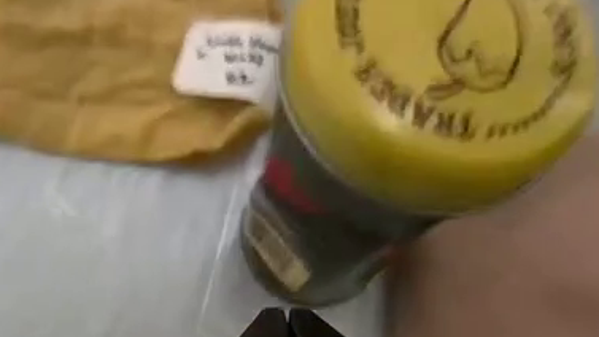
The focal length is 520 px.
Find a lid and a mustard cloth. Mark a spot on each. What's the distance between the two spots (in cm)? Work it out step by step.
Lid: pixel (439, 65), depth ~ 7.4 cm
Mustard cloth: pixel (15, 46), depth ~ 17.8 cm
Gap in the image plane ~ 11.6 cm
Depth gap = 17.8 - 7.4 = 10.4 cm
Total distance = sqrt(gap in the image plane**2 + depth gap**2) = sqrt(11.6**2 + 10.4**2) = 15.6 cm
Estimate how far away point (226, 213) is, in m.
0.181
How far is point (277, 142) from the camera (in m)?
0.097
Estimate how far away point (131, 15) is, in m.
0.191
